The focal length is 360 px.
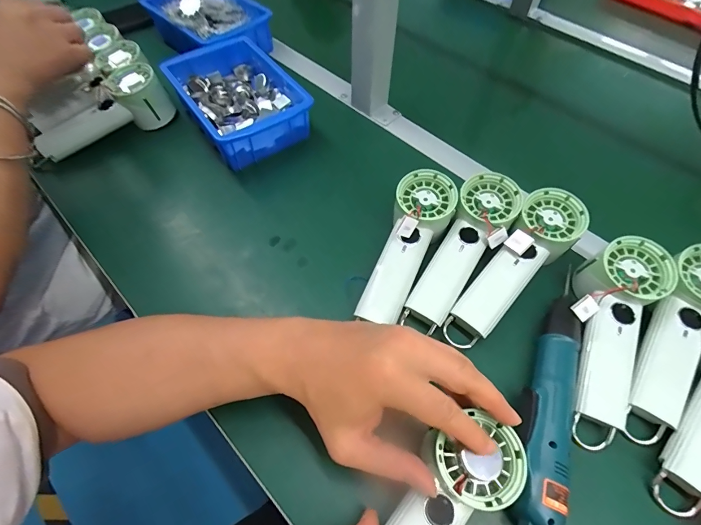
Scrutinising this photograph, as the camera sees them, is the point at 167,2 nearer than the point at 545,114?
Yes

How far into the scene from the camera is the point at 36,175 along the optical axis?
0.461 meters

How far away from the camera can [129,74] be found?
46.6 centimetres

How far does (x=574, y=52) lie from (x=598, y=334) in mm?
975

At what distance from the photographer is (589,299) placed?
0.336 meters

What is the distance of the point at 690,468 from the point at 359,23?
533 millimetres

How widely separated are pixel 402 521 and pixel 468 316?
7.11 inches

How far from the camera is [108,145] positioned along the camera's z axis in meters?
0.494

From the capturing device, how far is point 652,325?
34.1cm

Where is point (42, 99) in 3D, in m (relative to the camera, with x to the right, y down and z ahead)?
(-0.398, -0.211, 0.465)

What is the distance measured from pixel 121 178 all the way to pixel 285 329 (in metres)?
0.355

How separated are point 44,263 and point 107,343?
350 mm

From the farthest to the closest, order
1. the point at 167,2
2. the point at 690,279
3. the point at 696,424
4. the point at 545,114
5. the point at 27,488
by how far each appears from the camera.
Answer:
the point at 545,114 > the point at 167,2 > the point at 690,279 > the point at 696,424 > the point at 27,488

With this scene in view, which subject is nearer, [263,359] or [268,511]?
[263,359]

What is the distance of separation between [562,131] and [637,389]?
1.071m

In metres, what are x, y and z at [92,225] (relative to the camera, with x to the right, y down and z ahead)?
(-0.331, -0.048, 0.461)

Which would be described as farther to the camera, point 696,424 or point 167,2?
point 167,2

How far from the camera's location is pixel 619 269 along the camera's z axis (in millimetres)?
343

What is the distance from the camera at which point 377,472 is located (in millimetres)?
235

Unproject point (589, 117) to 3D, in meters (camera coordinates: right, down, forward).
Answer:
(0.729, -0.443, 1.096)

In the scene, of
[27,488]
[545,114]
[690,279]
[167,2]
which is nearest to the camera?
[27,488]

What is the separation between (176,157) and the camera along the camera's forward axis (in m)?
0.497

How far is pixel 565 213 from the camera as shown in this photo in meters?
0.371
